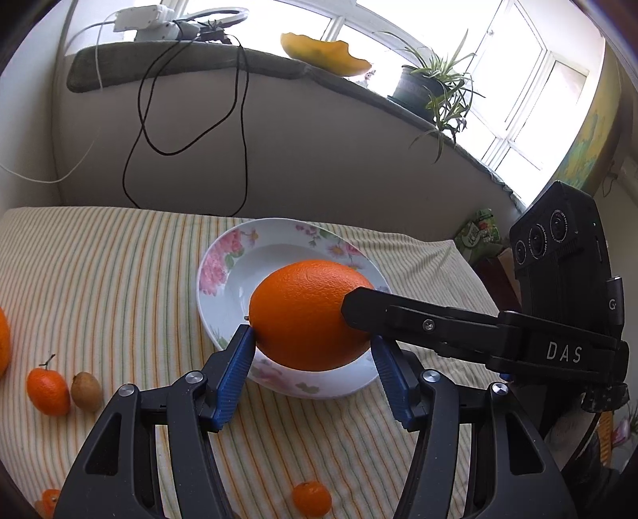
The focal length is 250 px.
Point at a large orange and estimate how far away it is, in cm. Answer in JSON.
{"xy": [302, 330], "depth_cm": 11.0}
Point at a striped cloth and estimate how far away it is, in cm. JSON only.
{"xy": [123, 302], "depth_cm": 15.5}
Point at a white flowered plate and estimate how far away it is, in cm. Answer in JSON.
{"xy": [255, 247], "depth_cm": 22.8}
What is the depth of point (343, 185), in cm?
51.7
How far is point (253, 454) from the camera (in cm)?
12.4
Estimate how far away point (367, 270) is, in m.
0.252
